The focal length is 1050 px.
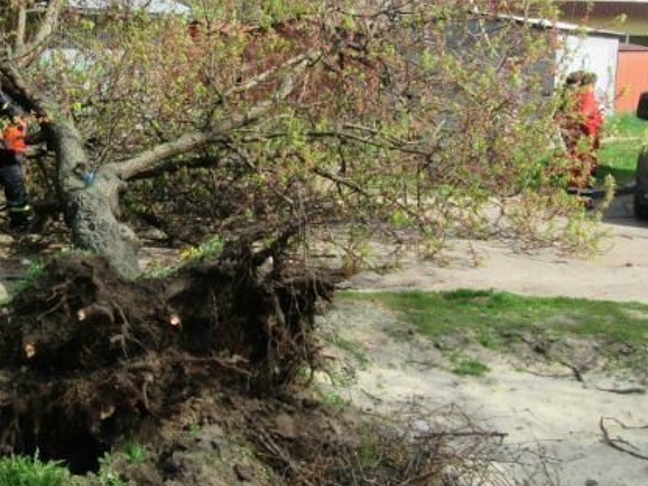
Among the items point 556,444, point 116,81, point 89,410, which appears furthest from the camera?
point 116,81

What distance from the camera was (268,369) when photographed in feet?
16.3

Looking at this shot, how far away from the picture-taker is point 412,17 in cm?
899

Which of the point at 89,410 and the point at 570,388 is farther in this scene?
the point at 570,388

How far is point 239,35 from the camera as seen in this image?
8.76 m

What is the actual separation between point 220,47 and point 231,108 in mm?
521

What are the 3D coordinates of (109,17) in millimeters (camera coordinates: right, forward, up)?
(-1976, 9562, 2082)

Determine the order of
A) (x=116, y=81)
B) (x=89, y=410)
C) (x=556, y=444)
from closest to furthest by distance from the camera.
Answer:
1. (x=89, y=410)
2. (x=556, y=444)
3. (x=116, y=81)

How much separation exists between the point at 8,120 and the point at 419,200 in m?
3.55

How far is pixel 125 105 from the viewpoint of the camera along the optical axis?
9016 millimetres

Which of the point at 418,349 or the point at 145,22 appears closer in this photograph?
the point at 418,349

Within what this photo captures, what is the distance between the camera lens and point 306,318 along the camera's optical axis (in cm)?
502

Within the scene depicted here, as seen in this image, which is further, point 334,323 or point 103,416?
point 334,323

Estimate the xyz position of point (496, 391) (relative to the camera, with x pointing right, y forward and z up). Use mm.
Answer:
(1008, 6340, -876)

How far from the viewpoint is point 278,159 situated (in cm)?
860

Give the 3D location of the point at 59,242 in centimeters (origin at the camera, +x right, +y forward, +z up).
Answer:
(-246, 965, 1)

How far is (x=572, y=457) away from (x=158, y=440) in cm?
222

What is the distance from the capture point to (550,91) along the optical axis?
10.0m

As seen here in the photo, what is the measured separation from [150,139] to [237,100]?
3.12 feet

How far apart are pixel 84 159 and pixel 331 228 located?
215 centimetres

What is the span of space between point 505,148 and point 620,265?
2.76 m

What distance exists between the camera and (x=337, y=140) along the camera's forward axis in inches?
354

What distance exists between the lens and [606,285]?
9665 millimetres
